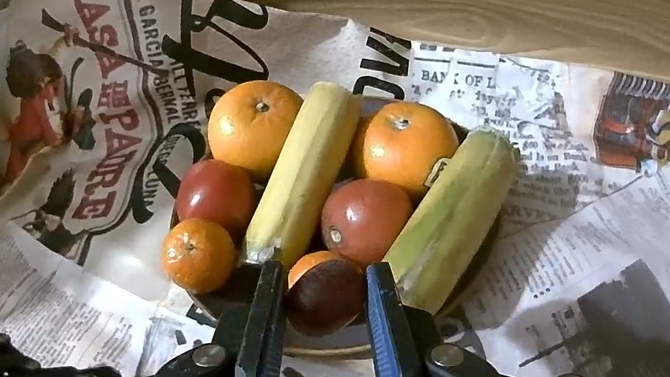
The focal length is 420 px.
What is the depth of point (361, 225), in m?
0.196
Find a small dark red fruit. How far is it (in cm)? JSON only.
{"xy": [214, 191], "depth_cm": 22.0}
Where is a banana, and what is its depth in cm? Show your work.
Position in the image: (316, 145)
Edges: (274, 165), (330, 189)
Size in the image = sqrt((330 - 274)^2 + (189 - 165)^2) = 61 px
Physical size: about 3.2 cm
Distance = focal length * physical size / size in the image = 420 * 3.2 / 61 = 22.0 cm
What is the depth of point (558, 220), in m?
0.223
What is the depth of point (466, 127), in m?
0.307
